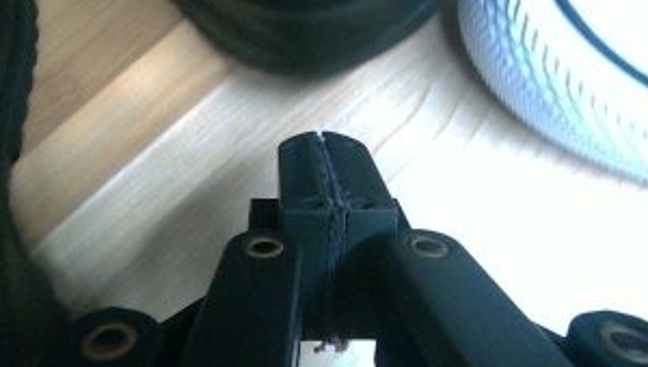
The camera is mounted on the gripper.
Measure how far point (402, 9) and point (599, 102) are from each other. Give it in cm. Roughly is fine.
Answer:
5
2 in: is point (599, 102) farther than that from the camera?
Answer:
Yep
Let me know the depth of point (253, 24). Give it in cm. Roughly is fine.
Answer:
12
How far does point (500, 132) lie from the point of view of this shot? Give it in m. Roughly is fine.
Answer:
0.15
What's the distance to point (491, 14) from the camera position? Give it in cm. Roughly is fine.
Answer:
13
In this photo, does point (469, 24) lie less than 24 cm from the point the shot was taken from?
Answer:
Yep
